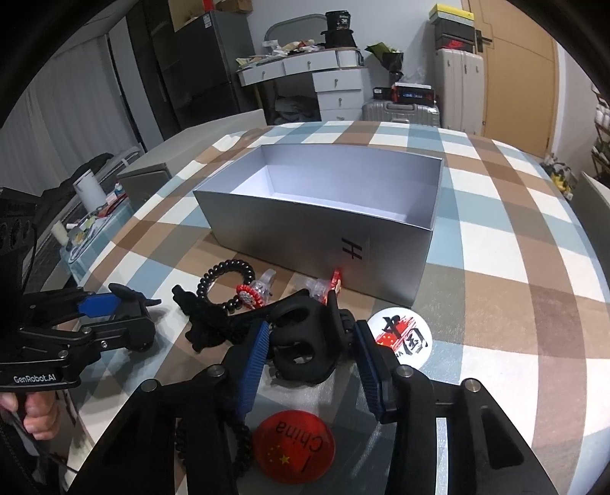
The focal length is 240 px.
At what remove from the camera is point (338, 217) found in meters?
0.121

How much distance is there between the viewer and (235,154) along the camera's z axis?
0.427 meters

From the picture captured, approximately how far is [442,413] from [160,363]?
180 mm

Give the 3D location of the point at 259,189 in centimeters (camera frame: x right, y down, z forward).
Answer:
(-5.7, -8.2, 24.4)

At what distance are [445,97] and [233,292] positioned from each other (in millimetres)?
1610

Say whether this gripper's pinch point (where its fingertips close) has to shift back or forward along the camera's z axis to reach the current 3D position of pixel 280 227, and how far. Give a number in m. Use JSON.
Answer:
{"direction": "forward", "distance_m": 0.022}

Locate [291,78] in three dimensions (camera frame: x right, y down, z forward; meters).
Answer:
(-0.179, -1.659, 1.604)

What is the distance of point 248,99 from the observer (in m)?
1.600

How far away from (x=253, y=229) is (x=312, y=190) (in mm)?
94

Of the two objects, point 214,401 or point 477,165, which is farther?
point 477,165

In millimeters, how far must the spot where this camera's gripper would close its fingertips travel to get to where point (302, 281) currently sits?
51

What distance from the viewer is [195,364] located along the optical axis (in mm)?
137

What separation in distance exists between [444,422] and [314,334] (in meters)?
0.088

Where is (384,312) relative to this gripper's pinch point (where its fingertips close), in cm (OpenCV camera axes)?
(4.3, -0.8, 0.6)

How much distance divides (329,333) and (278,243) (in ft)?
0.262

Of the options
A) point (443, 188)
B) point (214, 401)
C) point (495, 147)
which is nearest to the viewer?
point (214, 401)

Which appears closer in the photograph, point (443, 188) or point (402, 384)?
point (402, 384)

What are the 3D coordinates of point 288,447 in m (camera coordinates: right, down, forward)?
(-0.012, 0.091, 0.091)

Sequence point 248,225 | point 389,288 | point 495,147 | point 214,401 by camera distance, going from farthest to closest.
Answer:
point 495,147 > point 248,225 > point 389,288 > point 214,401

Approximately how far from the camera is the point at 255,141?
0.461 m

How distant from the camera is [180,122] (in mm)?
1887

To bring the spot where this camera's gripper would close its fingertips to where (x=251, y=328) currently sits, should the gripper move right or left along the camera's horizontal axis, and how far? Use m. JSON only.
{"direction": "left", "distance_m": 0.030}

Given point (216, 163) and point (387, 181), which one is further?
point (216, 163)

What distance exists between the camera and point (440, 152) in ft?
0.981

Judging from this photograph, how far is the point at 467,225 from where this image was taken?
0.604 feet

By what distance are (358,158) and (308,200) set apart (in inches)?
2.93

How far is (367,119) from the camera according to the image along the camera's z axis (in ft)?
3.897
